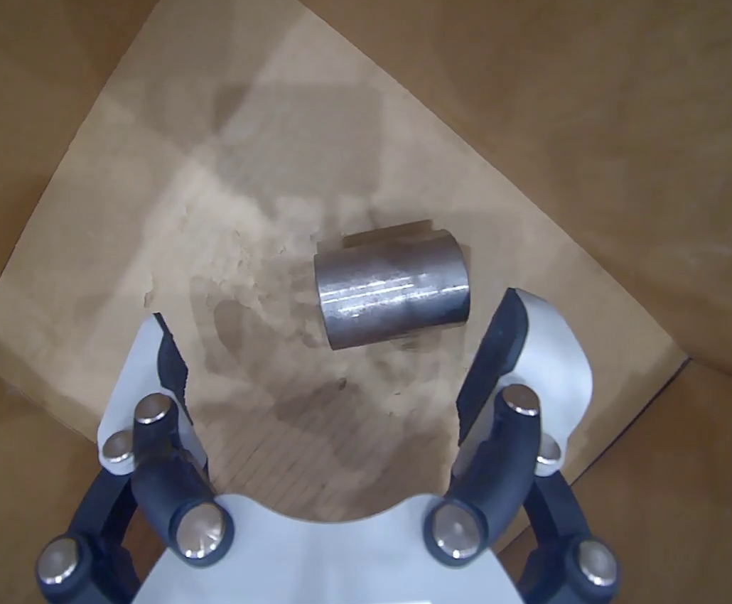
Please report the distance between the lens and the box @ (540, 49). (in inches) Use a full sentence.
The box @ (540, 49) appears at a camera distance of 3.0 inches.
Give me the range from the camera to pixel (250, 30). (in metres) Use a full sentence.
From the lens, pixel (250, 30) is about 0.125 metres away.
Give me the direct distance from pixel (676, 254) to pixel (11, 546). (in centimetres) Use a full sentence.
Pixel (676, 254) and pixel (11, 546) sit about 24.7 centimetres from each other.
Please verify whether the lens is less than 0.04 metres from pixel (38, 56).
no
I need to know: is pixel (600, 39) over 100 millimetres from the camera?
no
